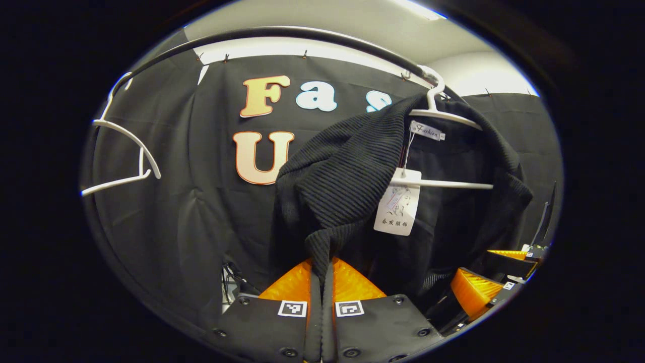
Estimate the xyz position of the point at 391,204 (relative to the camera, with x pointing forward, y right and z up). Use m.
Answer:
(0.178, 0.082, -0.029)

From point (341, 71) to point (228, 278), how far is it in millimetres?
1709

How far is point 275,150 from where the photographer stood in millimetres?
759

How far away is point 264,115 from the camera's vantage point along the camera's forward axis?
28.99 inches

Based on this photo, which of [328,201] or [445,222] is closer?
[328,201]

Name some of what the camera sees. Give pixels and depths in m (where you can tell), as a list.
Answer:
- empty white hanger (125, 151)
- black ribbed cardigan (347, 176): 0.128 m
- paper tag (398, 204): 0.176 m
- black rail (282, 34)

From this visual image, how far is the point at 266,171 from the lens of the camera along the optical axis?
0.773 metres

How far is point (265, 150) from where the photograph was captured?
75.9 centimetres

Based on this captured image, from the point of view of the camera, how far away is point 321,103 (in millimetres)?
797

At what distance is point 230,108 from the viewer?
2.233 feet

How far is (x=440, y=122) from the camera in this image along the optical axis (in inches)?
6.13

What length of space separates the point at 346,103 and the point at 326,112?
15.1cm

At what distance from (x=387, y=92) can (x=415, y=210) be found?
110.3 centimetres

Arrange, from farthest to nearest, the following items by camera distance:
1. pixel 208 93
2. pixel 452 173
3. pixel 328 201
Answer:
1. pixel 208 93
2. pixel 452 173
3. pixel 328 201

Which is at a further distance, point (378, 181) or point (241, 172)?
point (241, 172)

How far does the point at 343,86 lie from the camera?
827mm

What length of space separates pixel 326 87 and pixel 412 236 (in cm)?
95.7

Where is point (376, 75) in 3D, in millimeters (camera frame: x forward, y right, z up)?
(865, 386, 879)
